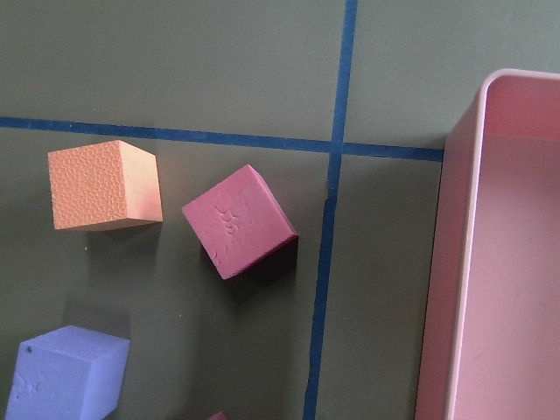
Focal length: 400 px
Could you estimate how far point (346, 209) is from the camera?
Approx. 0.343 m.
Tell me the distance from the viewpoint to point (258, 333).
Approx. 0.346 m.
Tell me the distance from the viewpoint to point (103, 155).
Approx. 0.307 m.
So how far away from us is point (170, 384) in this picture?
Approx. 0.353 m.
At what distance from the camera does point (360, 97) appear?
Approx. 0.347 m.
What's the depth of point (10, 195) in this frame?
Approx. 0.381 m.
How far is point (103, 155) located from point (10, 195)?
Approx. 0.145 m.
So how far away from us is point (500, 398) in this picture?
Approx. 0.318 m.
